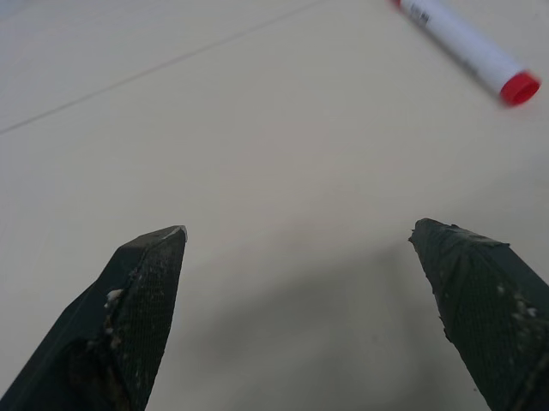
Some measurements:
* **the spot at (x=503, y=313) depth estimate:** 6.5cm
* **depth to the spot at (x=510, y=316):** 6.3cm
* **the spot at (x=422, y=246)-the spot at (x=478, y=50) closer to camera:** The spot at (x=422, y=246)
* **the spot at (x=116, y=384) depth value:** 6.1cm
* **depth to the spot at (x=501, y=378):** 6.5cm
